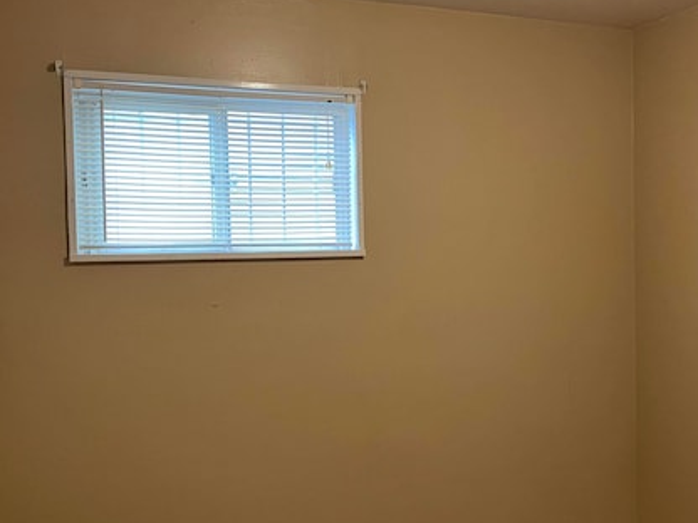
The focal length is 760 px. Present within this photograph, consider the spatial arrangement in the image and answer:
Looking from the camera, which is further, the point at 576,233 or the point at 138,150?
the point at 576,233

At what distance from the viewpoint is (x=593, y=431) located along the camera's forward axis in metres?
3.24

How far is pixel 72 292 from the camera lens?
2.60 meters

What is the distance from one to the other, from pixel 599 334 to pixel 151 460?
1912 millimetres

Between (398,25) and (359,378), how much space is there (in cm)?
137

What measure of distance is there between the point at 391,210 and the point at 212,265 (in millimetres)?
720

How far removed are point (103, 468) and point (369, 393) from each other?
99cm

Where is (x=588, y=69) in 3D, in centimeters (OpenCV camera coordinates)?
(103, -83, 324)

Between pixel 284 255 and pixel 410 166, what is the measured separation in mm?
614

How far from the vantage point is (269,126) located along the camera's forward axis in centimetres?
283

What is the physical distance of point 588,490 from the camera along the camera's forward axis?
324cm

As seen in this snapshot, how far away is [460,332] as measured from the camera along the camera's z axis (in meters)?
3.05

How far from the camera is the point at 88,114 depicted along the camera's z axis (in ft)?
8.60

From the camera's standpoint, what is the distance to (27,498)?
2.56 meters

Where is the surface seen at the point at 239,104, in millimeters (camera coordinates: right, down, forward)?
(-394, -565, 2786)

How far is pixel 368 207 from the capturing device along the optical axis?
292 centimetres

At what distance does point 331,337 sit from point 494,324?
702 millimetres

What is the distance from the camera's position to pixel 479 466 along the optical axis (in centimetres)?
308

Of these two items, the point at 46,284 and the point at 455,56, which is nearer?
the point at 46,284

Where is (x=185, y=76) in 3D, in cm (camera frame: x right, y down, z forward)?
(-57, -65, 271)
